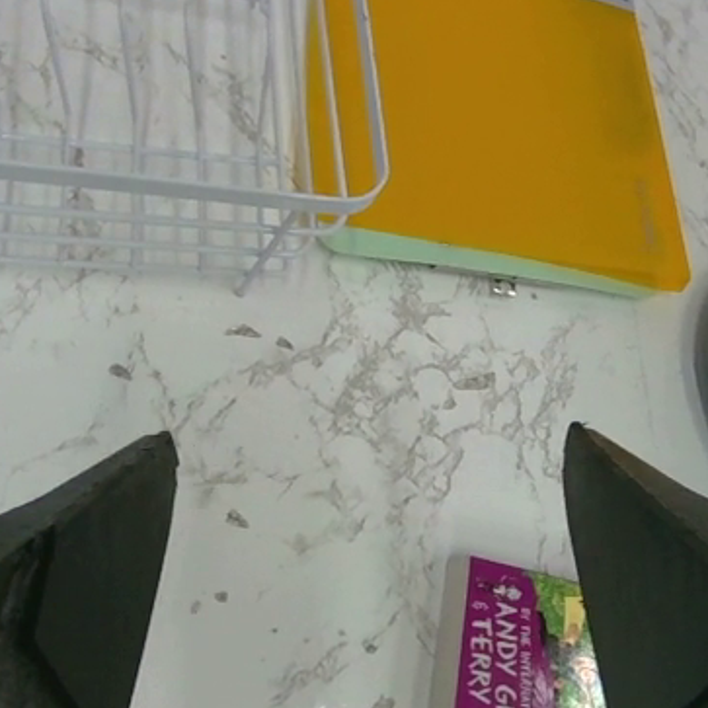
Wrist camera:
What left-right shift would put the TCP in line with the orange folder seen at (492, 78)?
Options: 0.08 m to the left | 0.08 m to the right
0.08 m to the right
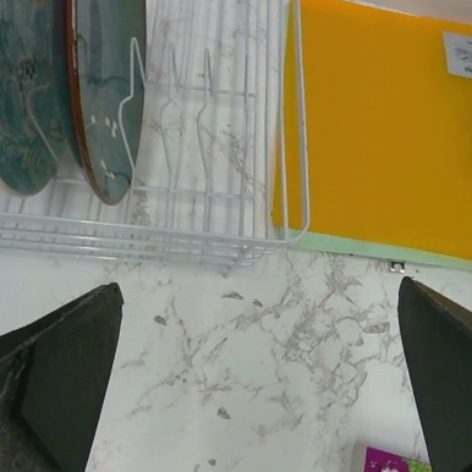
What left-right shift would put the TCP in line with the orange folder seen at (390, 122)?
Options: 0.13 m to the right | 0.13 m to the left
0.13 m to the right
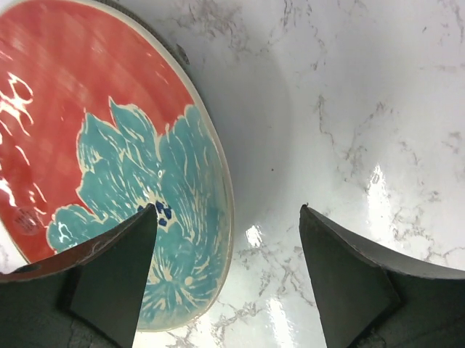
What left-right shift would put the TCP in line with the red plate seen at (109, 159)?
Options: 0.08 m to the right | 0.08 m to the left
0.08 m to the left
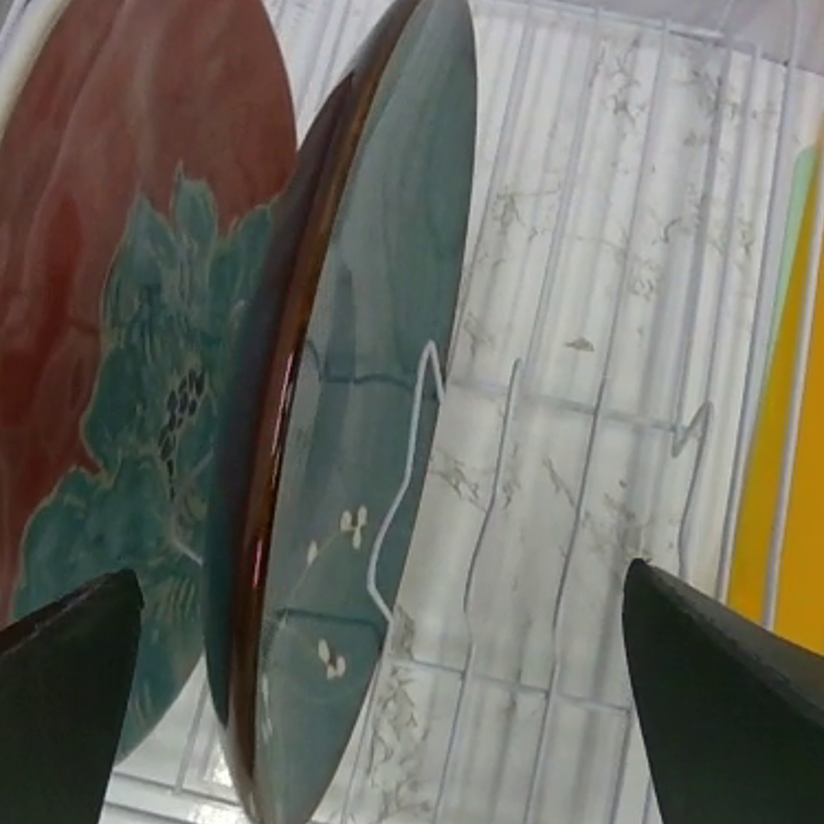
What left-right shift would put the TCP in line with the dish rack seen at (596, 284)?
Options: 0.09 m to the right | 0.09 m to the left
0.09 m to the right
